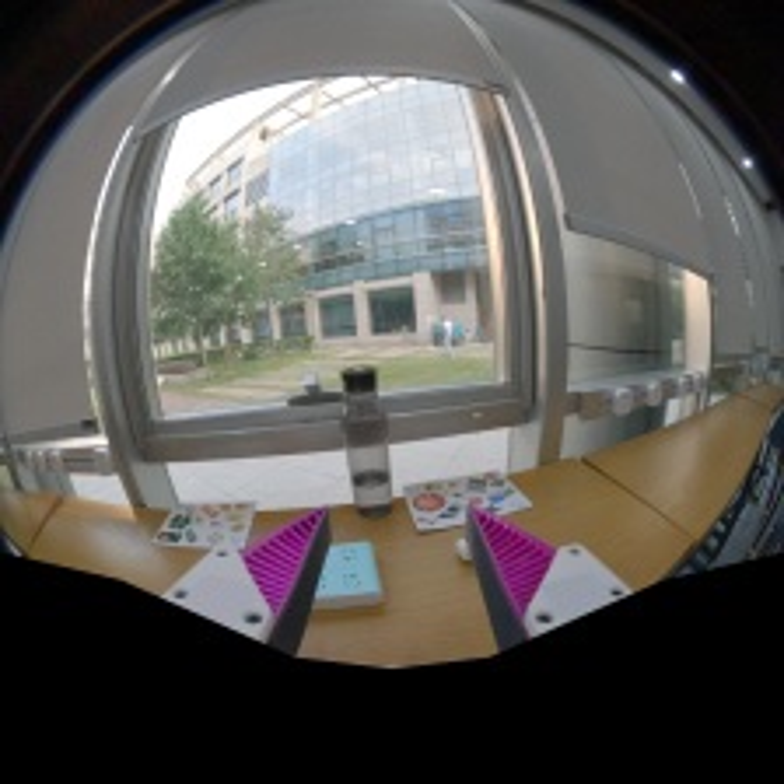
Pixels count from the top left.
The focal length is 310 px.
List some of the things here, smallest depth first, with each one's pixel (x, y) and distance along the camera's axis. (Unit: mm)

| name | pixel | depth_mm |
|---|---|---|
| small white object | [218, 586] | 70 |
| light blue box | [348, 579] | 325 |
| sticker sheet | [194, 526] | 448 |
| clear water bottle | [365, 425] | 456 |
| sticker sheet | [439, 502] | 528 |
| small white object | [313, 383] | 592 |
| small white object | [621, 400] | 652 |

